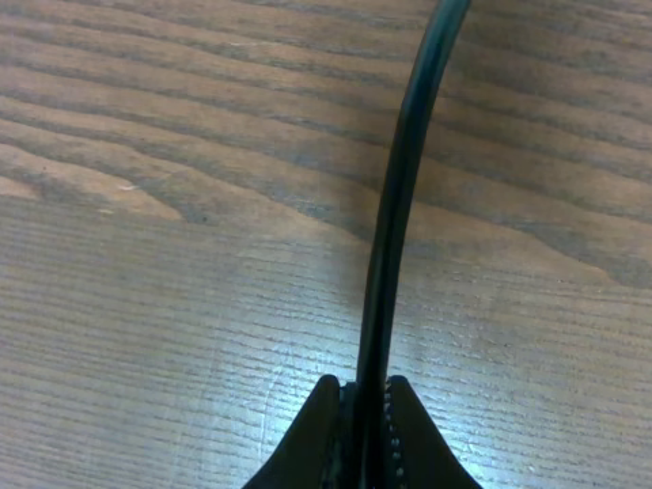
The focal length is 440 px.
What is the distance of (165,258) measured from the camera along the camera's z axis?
0.584ft

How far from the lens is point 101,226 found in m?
0.182

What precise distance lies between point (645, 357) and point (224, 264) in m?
0.160

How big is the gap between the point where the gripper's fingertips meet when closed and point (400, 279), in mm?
74

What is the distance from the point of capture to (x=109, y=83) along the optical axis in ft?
0.588

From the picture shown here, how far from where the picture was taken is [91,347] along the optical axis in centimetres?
18.4

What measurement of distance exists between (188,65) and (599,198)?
0.529 feet

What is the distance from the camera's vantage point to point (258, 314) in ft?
0.565

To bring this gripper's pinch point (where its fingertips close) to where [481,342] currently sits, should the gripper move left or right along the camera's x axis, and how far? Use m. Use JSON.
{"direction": "right", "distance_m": 0.050}

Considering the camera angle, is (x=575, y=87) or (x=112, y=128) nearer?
(x=575, y=87)

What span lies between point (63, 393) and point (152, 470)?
48mm

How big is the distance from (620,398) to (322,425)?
135mm

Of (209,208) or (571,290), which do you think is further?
(209,208)

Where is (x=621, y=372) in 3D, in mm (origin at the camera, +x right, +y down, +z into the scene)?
(107, 47, 150)

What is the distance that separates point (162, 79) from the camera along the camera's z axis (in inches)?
6.91

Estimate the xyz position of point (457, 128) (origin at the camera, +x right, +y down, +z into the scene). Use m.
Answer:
(0.048, -0.042, 0.157)

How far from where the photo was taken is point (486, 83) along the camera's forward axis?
6.10 inches

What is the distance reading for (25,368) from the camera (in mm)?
190

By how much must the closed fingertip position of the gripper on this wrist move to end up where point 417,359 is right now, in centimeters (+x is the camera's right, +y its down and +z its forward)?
(2.7, 0.9, 6.8)

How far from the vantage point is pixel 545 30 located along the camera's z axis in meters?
0.151

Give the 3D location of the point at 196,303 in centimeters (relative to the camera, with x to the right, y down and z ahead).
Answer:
(-5.0, 2.3, 17.6)

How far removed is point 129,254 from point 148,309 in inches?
0.89

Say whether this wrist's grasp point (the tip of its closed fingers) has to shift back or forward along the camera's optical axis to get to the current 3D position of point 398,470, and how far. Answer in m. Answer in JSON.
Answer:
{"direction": "back", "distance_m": 0.027}

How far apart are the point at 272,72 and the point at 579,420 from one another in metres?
0.172
